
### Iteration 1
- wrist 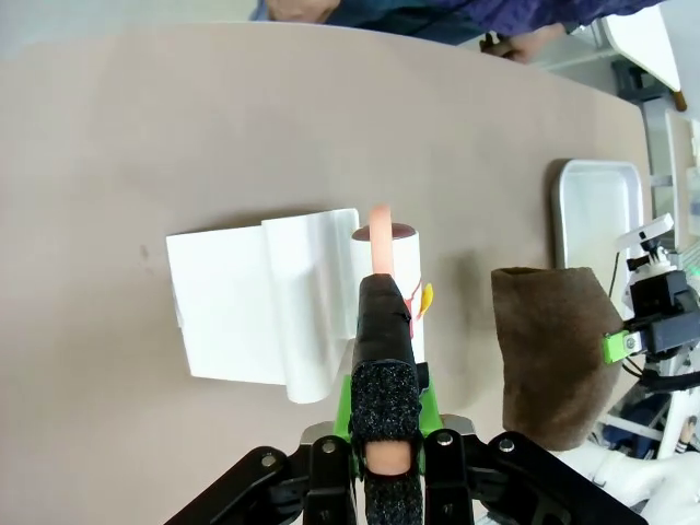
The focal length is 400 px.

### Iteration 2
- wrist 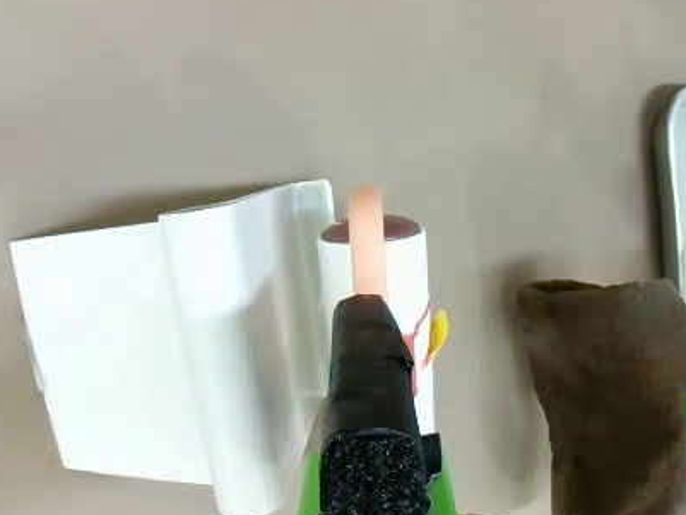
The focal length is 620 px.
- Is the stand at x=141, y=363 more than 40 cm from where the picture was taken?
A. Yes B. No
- B. No
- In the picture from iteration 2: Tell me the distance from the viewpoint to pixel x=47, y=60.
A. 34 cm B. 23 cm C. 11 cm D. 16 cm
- B. 23 cm
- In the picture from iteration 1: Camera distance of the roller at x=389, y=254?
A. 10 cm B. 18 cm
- B. 18 cm
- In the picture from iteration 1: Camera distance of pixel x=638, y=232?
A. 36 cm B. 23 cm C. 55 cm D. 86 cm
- A. 36 cm
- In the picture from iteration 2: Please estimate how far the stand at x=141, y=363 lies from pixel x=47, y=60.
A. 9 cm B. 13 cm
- B. 13 cm
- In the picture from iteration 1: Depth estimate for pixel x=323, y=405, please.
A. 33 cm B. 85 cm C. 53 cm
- A. 33 cm
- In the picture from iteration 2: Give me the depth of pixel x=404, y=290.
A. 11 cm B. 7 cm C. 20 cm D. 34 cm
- C. 20 cm
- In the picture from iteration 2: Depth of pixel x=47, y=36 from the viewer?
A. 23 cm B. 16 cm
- A. 23 cm
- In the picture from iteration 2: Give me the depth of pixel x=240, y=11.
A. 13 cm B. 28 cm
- B. 28 cm
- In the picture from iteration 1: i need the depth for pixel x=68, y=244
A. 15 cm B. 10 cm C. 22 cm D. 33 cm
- C. 22 cm
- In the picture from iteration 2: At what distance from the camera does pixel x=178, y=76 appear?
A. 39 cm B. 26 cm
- B. 26 cm
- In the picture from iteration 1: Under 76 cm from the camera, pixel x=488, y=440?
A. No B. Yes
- B. Yes
